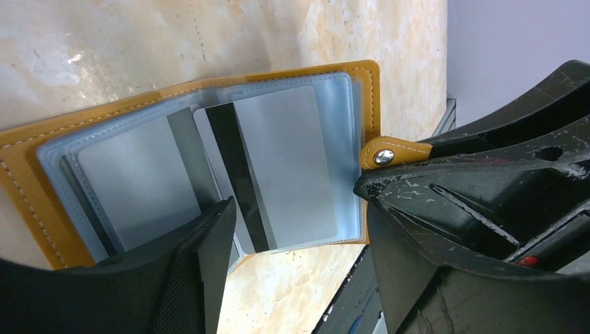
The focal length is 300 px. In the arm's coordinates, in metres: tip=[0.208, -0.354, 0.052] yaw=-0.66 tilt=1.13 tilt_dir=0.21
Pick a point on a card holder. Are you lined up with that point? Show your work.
Card holder: pixel (72, 160)
Spot straight below the gripper: (297, 205)
Error right in the image ≈ -0.083 m
Error up in the image ≈ 0.027 m
Image right, in the arm's axes = (cos(yaw), sin(yaw)) = (cos(-0.66), sin(-0.66)) = (0.790, -0.613)
Image up, in the arm's axes = (-sin(yaw), cos(yaw)) = (0.613, 0.790)
Move = error right · image right + error up · image up = -0.083 · (0.790, -0.613) + 0.027 · (0.613, 0.790) = (-0.049, 0.072) m
Goal = tip + move = (0.208, -0.354) + (-0.049, 0.072) = (0.159, -0.282) m
Distance to move = √((-0.049)² + 0.072²) = 0.087 m
Lined up (within 0.02 m)? 0.087 ≥ 0.02, so no
